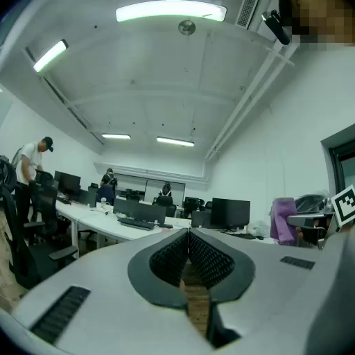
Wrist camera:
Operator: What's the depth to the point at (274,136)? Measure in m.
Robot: 1.15 m.
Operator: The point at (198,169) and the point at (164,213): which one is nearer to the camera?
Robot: The point at (164,213).
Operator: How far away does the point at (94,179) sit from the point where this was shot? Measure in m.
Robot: 4.36 m.
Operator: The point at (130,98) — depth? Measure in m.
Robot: 2.36 m.
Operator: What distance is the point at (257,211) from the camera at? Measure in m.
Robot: 1.38 m.
